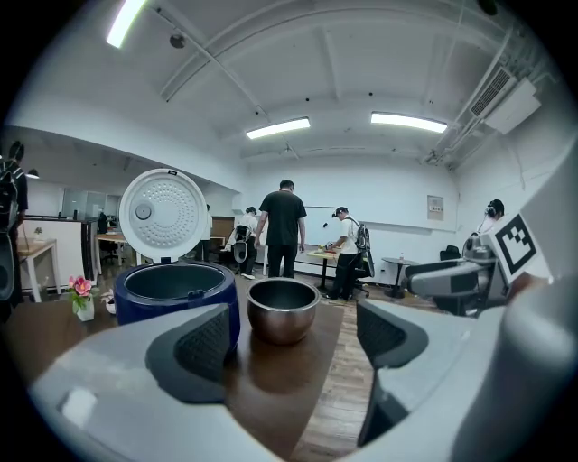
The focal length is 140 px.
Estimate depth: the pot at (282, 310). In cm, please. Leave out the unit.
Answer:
29.7
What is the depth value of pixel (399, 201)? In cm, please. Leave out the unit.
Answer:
246.4
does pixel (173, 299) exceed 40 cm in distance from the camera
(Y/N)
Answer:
N
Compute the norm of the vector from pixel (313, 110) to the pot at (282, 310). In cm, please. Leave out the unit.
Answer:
291.6
